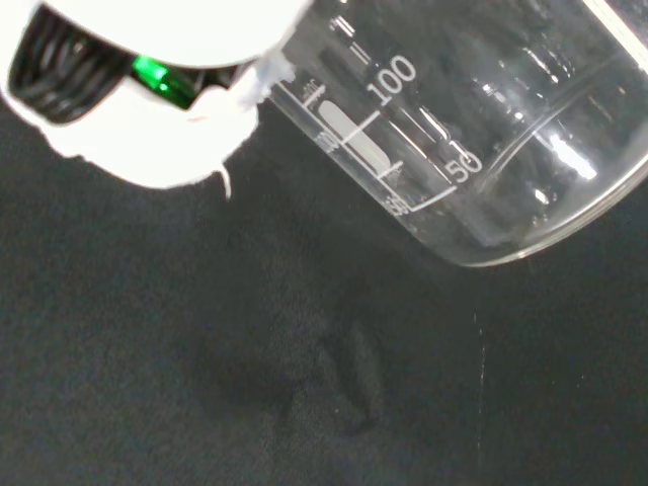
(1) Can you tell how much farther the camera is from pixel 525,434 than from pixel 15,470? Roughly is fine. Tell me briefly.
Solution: Measured from the camera, pixel 525,434 sits behind pixel 15,470 by 50 mm.
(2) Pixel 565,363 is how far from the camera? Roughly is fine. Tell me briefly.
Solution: Measured from the camera, pixel 565,363 is 288 mm away.
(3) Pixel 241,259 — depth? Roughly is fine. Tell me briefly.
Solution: Pixel 241,259 sits 252 mm from the camera.
